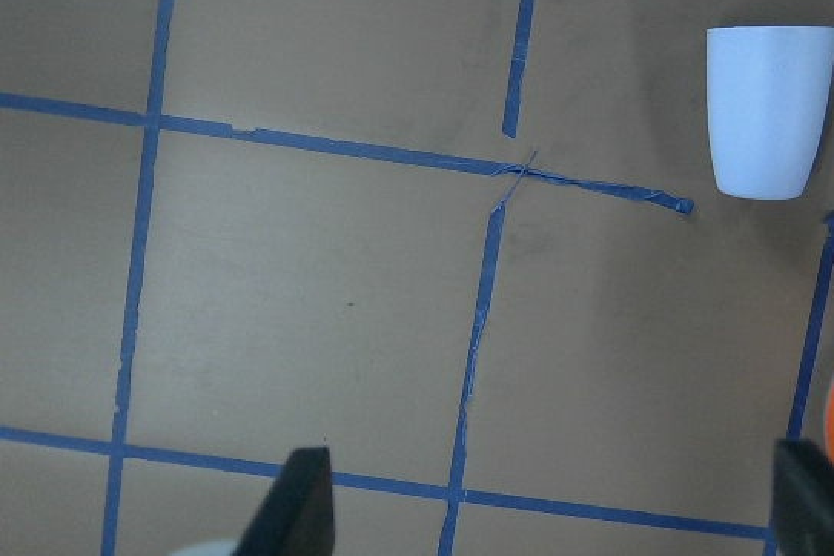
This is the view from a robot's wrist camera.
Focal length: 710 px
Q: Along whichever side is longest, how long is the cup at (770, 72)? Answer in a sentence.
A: It's 105 mm long.
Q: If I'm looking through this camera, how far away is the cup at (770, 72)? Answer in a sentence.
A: I'd say 429 mm.
